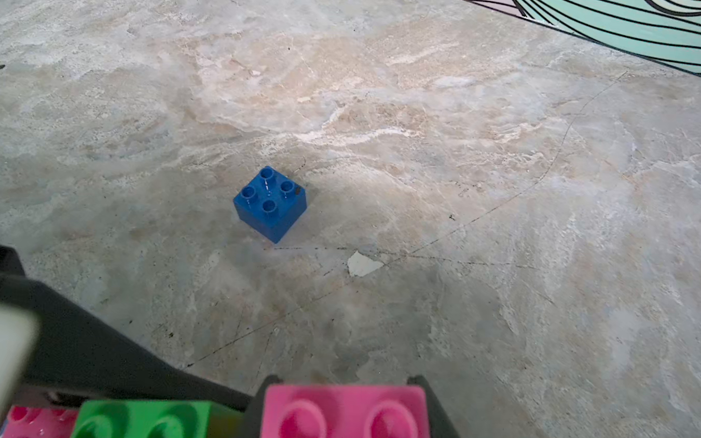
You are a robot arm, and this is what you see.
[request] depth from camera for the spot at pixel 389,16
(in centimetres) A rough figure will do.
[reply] approx. 36 cm
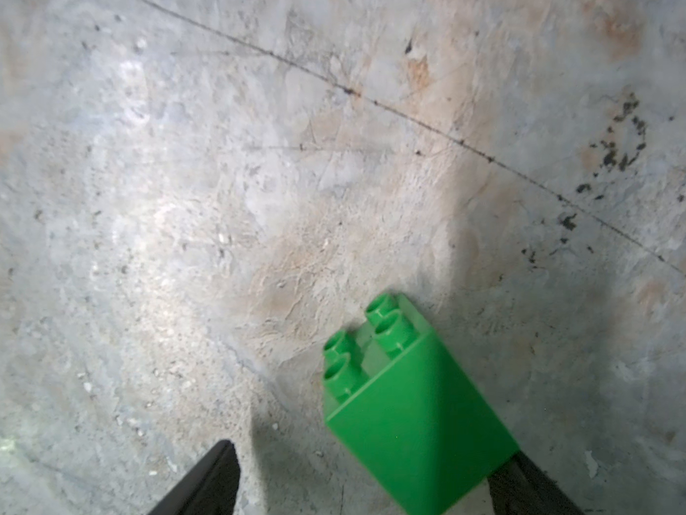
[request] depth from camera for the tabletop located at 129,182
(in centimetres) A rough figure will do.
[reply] approx. 10 cm
